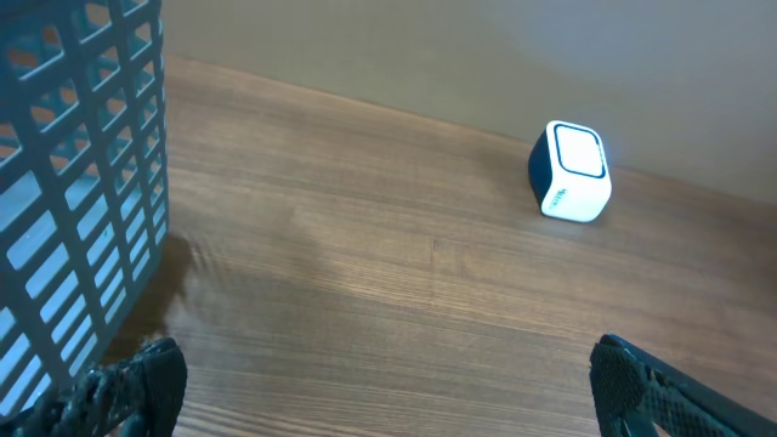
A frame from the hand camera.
the basket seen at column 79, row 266 left or right of hand: left
the basket forward offset from the gripper tips along the tool axis: 10.2 centimeters
